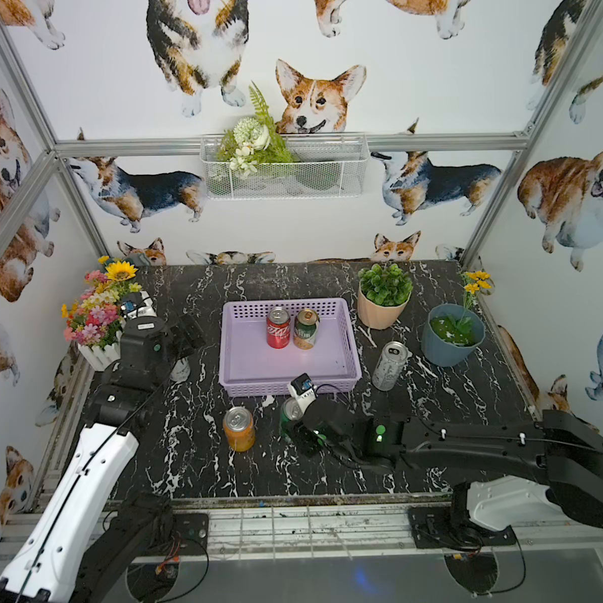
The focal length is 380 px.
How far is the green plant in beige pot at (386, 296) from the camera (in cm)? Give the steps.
Edge pixels: (384, 263), (388, 328)
Actual size ≈ 18.2 cm
Size in the image = √((388 − 384)² + (328 − 263)²) = 65 px
Depth = focal length × actual size ÷ size in the image = 380 × 18.2 ÷ 65 = 106.4 cm
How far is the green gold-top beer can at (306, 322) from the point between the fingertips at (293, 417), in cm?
24.7
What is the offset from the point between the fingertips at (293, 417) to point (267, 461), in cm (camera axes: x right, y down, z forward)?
-5.7, 11.1, 3.8
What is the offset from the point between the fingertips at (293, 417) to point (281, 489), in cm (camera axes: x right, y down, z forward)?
-2.6, 15.7, 0.2
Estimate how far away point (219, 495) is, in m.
0.802
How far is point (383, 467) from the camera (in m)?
0.568
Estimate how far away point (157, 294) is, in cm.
117.3
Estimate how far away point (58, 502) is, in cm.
43.2
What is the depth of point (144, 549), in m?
0.620
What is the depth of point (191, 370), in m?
0.994
